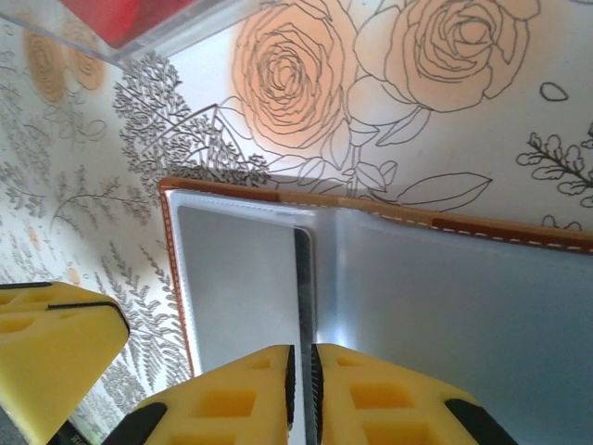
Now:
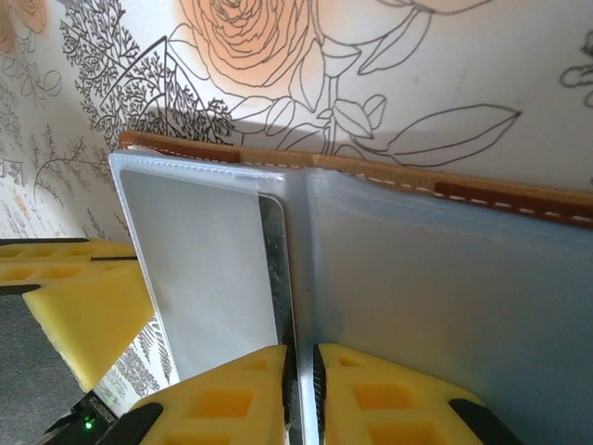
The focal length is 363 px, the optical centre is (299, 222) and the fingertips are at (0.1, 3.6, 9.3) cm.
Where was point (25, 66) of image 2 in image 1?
[70, 114]
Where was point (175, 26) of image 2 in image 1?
[226, 97]
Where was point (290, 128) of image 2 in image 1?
[319, 180]
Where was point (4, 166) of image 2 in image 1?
[21, 199]
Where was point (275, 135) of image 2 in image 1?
[306, 185]
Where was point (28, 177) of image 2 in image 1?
[47, 210]
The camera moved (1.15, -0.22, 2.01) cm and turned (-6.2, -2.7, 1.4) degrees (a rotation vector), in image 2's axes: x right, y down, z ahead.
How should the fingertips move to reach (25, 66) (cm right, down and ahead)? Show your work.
Same point in image 1: (70, 114)
Lens distortion: small
Without the rotation = (70, 114) rotated by (6.2, 2.7, -1.4) degrees = (82, 79)
Parallax in x = 82 - 25 = 57 px
Pixels from centre = 82 - 299 = -217 px
Depth = (focal length * move right - pixels from centre * move ahead) / parallax = (363 * 1.15 - (-217) * 2.01) / 57 = (417.45 - (-436.17)) / 57 = 853.62 / 57 = 15.0 cm
Right of the camera ~ -11.5 cm
Down from the camera ~ -6.5 cm
From the fingertips = (right, down, depth) - fingertips = (-11.5, -6.5, 15.0) - (0.1, 3.6, 9.3) = (-11.6, -10.1, 5.7) cm
Between the fingers? no
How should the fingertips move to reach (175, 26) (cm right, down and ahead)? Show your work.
Same point in image 1: (226, 97)
Lens distortion: small
Without the rotation = (226, 97) rotated by (6.2, 2.7, -1.4) degrees = (237, 54)
Parallax in x = 237 - 175 = 62 px
Pixels from centre = 237 - 299 = -62 px
Depth = (focal length * move right - pixels from centre * move ahead) / parallax = (363 * 1.15 - (-62) * 2.01) / 62 = (417.45 - (-124.62)) / 62 = 542.07 / 62 = 8.7 cm
Right of the camera = (x - centre x) * depth / focal length = (175 - 299) * 8.7 / 363 = -3.0 cm
Down from the camera = (y - centre y) * depth / focal length = (26 - 222) * 8.7 / 363 = -4.7 cm
From the fingertips = (right, down, depth) - fingertips = (-3.0, -4.7, 8.7) - (0.1, 3.6, 9.3) = (-3.1, -8.3, -0.6) cm
Between the fingers? no
